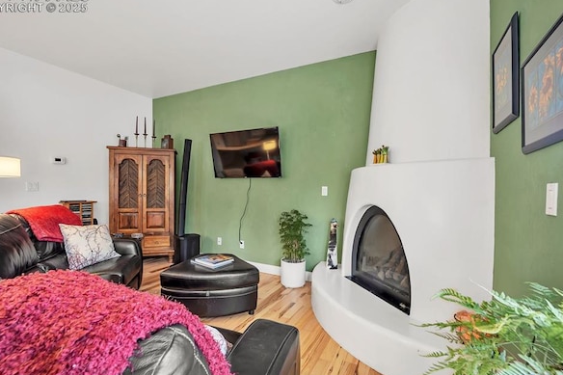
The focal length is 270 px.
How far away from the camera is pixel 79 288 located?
0.61 m

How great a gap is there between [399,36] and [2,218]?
3.39 meters

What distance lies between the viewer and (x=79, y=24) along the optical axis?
2.48 m

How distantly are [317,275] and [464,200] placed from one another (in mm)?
1457

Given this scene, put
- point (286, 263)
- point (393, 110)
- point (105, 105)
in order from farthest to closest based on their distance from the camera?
point (105, 105), point (286, 263), point (393, 110)

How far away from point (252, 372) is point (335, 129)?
8.78 ft

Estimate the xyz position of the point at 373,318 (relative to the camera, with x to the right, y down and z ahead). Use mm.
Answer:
(607, 865, 1807)

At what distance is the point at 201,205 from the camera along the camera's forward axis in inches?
160

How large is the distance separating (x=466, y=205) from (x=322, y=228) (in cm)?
171

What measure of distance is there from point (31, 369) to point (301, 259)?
2.77 meters

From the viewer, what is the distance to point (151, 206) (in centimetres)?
386

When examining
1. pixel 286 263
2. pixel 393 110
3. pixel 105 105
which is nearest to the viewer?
pixel 393 110

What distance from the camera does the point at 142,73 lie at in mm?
3532

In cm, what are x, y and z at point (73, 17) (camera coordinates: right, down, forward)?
(-185, -151, 237)

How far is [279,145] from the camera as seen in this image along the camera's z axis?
3.24 m

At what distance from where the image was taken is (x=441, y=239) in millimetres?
1667

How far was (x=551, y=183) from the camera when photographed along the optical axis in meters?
1.02

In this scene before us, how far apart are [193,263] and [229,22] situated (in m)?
2.18

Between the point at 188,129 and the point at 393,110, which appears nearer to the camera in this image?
the point at 393,110

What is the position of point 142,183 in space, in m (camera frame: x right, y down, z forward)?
(-1.98, -0.06, 3.81)

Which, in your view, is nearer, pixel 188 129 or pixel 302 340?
pixel 302 340

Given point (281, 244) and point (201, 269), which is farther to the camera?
point (281, 244)

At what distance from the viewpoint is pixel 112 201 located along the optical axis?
365 centimetres
